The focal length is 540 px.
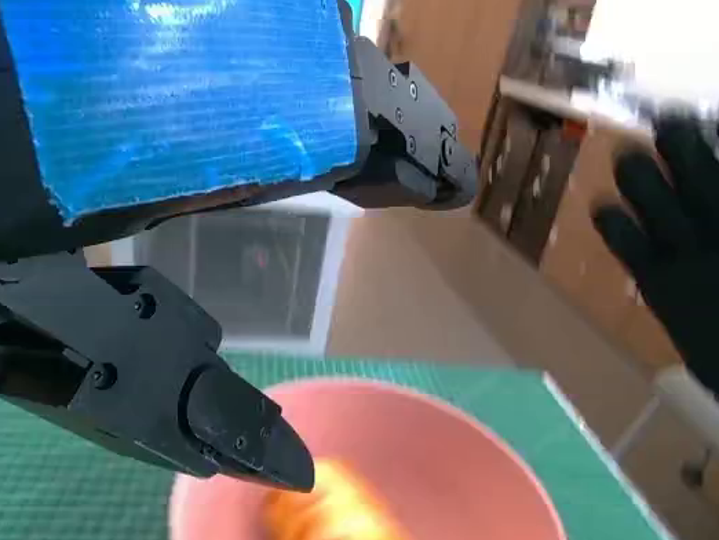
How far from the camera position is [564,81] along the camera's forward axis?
2.888 metres

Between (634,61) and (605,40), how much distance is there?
0.252 metres

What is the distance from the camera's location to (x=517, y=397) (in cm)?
54.2

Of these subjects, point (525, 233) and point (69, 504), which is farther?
point (525, 233)

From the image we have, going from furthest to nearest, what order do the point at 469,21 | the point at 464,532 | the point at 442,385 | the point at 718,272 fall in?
the point at 469,21 → the point at 442,385 → the point at 464,532 → the point at 718,272

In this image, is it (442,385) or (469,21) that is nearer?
(442,385)

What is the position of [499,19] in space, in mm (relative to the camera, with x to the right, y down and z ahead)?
(827, -1479, 3167)

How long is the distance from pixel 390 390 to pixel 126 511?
0.608 feet

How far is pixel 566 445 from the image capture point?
19.17 inches

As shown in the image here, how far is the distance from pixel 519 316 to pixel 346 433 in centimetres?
202.0

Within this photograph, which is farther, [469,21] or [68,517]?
[469,21]

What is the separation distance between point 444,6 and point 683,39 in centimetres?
145.6

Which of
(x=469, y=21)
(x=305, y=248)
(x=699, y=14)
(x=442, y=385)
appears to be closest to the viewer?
(x=442, y=385)

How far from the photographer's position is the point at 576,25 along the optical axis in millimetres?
2819

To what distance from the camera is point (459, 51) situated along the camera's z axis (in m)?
3.285

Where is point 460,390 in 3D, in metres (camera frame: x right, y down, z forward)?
(0.100, 0.119, 0.534)

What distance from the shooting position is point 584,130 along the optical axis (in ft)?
7.981

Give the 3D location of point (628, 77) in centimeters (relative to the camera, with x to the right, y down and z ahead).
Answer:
(124.3, -88.7, 246.9)

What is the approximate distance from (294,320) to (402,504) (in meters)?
1.189

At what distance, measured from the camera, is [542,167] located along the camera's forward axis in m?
2.728

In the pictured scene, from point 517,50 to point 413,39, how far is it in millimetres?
627

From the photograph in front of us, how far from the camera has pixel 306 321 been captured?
1536 mm

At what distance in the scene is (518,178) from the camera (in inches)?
115.35
